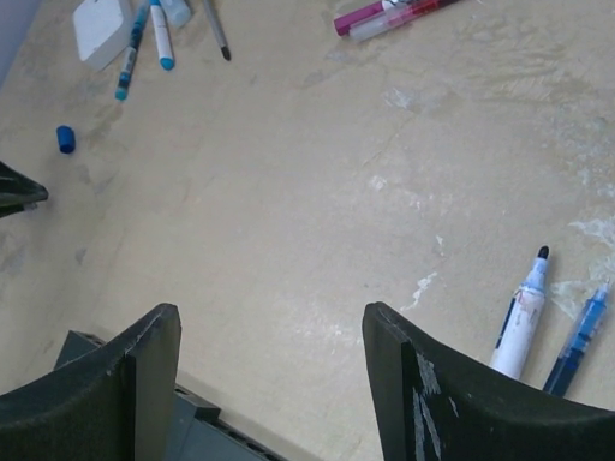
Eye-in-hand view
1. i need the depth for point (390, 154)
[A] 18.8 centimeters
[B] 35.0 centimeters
[B] 35.0 centimeters
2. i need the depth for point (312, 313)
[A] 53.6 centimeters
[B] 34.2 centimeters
[B] 34.2 centimeters
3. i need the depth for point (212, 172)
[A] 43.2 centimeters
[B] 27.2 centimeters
[A] 43.2 centimeters
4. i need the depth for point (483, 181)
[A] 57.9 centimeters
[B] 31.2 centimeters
[B] 31.2 centimeters
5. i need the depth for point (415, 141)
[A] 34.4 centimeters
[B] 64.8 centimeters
[A] 34.4 centimeters
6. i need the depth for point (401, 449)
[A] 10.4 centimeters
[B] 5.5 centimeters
[A] 10.4 centimeters
